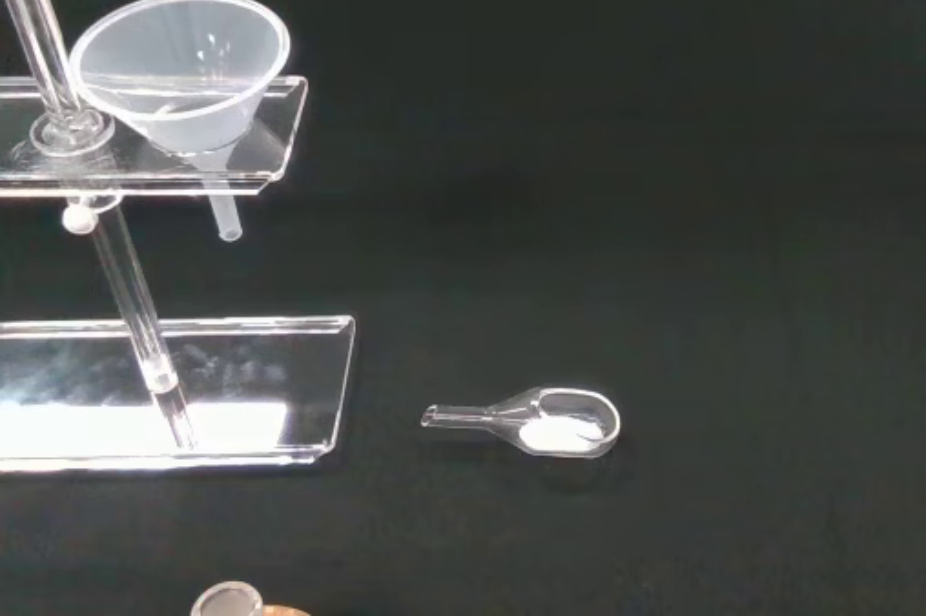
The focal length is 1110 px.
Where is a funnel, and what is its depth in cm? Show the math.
Location: (179, 64)
Opposite edges: (104, 19), (259, 103)
Apparent size = sqrt((259 - 104)^2 + (103 - 19)^2) = 176 px
True size: about 8.0 cm
Depth = focal length * true size / apparent size = 1110 * 8.0 / 176 = 50.5 cm
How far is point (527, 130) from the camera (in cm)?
81.6
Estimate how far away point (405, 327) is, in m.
0.666
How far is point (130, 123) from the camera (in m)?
0.472
